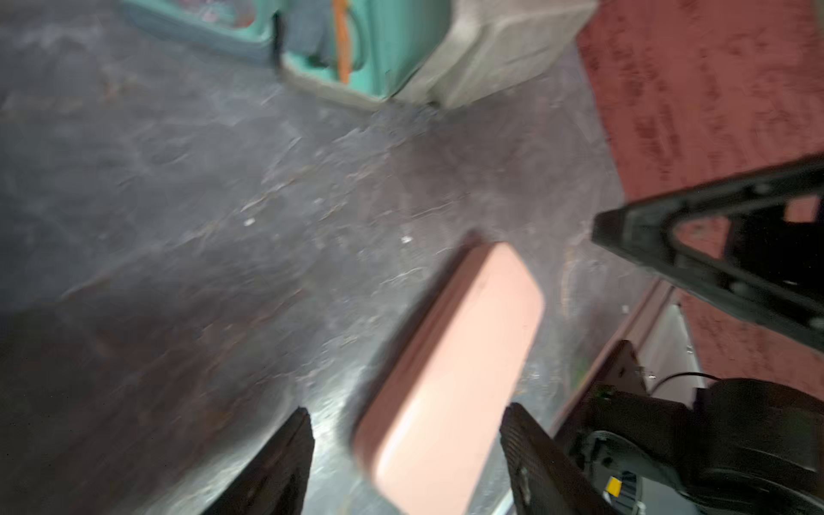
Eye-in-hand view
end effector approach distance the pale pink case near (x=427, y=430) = 35 millimeters
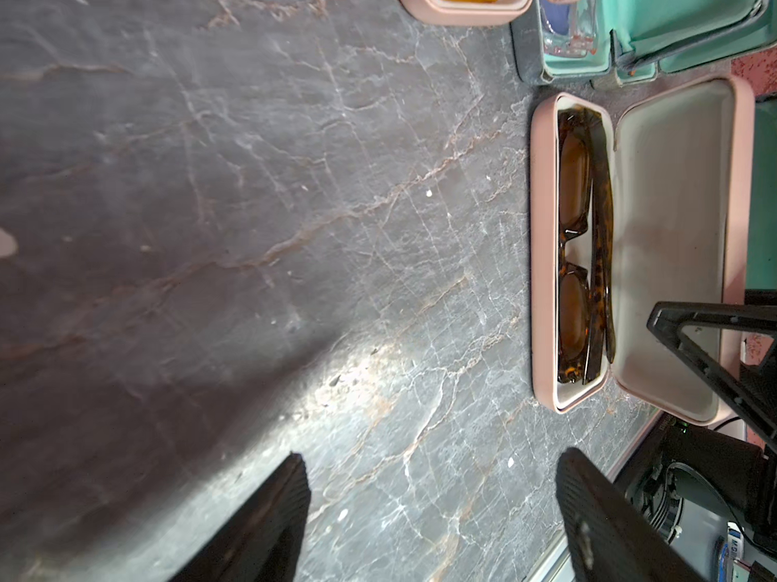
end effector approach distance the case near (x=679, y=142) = 130 millimeters
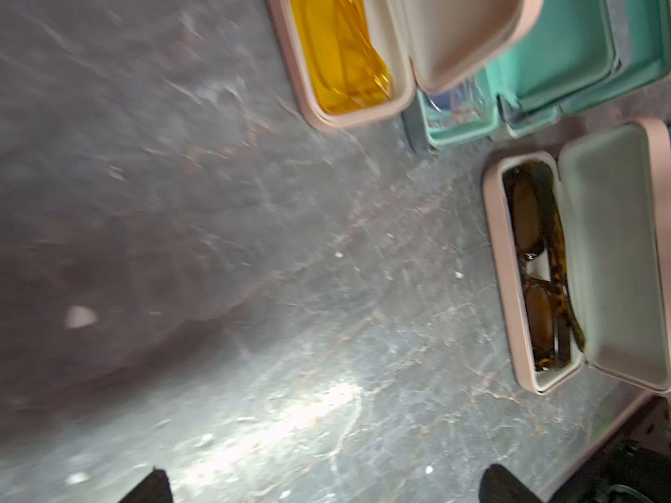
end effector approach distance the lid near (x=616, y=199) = 166 millimeters
